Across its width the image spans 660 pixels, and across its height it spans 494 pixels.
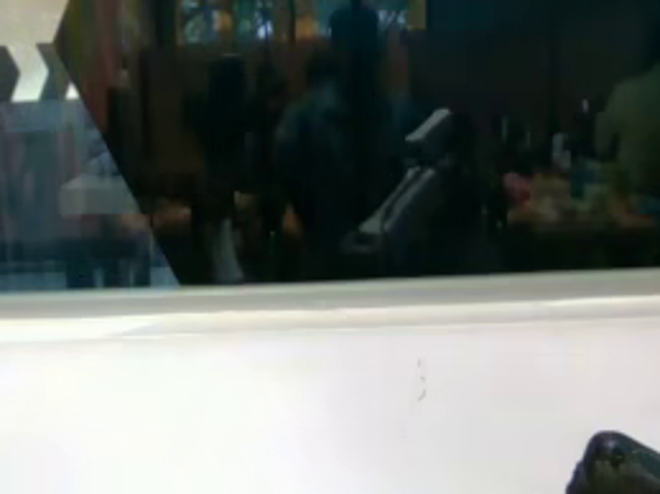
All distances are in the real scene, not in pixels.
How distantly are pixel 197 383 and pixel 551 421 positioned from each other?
0.287 metres

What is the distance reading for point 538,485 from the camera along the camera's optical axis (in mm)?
736

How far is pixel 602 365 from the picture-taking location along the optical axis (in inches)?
28.32

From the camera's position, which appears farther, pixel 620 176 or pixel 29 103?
pixel 620 176

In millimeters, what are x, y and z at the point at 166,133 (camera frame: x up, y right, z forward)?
(95, -138, 684)

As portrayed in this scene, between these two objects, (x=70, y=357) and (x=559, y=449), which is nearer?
(x=70, y=357)

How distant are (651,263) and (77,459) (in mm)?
506

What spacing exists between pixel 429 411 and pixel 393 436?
0.117 ft

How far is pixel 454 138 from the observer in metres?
0.711

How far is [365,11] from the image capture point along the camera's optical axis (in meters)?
0.681

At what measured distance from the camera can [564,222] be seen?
2.417 ft

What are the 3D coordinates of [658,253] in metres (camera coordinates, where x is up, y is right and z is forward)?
(-0.003, 0.266, 0.751)

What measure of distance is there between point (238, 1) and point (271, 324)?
266mm

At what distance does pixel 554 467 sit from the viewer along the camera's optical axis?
2.408 ft

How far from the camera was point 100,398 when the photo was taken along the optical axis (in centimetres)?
67.5

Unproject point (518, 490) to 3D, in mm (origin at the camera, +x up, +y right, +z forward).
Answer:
(-198, 148, 735)

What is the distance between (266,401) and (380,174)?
210 mm

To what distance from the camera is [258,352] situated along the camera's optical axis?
0.684 m

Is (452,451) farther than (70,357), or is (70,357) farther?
(452,451)

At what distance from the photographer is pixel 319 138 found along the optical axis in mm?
699

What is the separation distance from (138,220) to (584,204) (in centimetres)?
37.2
